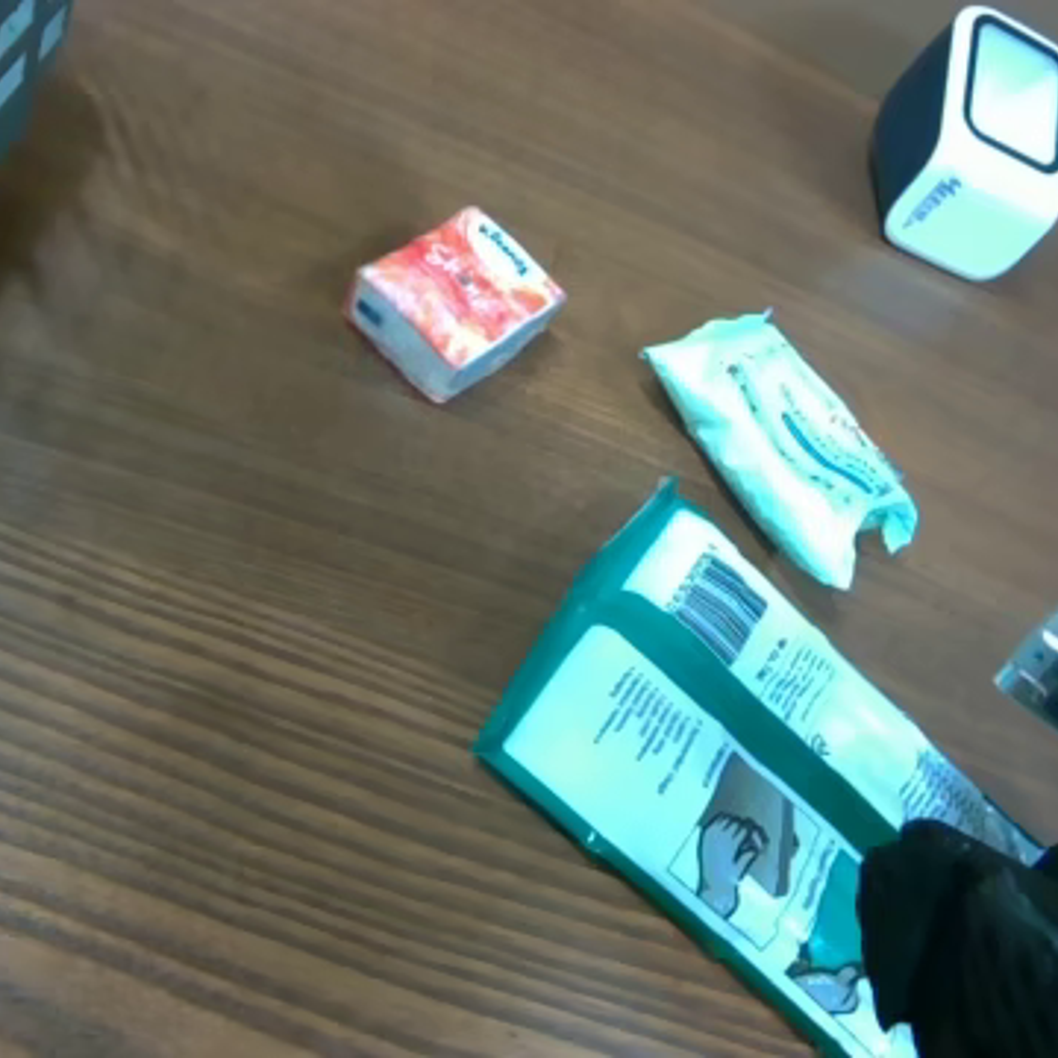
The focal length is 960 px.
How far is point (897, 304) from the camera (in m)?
0.52
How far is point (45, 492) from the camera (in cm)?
28.9
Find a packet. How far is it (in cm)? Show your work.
Location: (806, 471)
Opposite edges: (696, 329), (854, 533)
Size in pixels = sqrt((854 - 696)**2 + (533 - 329)**2) = 258 px
Actual size ~ 10.6 cm
Distance from the camera = focal length * actual size / size in pixels = 960 * 10.6 / 258 = 39.4 cm
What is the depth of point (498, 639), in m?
0.32
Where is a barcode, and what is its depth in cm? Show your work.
Location: (715, 601)
Opposite edges: (687, 577), (748, 633)
Size in pixels = sqrt((748 - 687)**2 + (633 - 577)**2) = 83 px
Actual size ~ 2.8 cm
Distance from the camera = focal length * actual size / size in pixels = 960 * 2.8 / 83 = 32.4 cm
